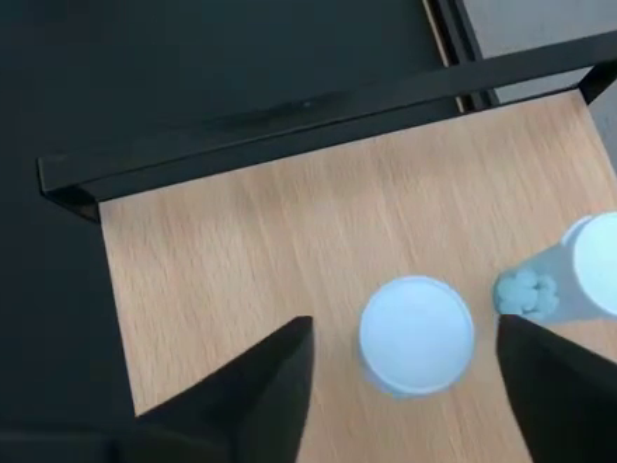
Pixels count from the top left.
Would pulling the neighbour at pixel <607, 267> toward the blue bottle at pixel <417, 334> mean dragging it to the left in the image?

yes

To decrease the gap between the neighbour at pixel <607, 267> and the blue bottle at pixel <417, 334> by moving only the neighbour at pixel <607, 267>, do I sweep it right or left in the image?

left

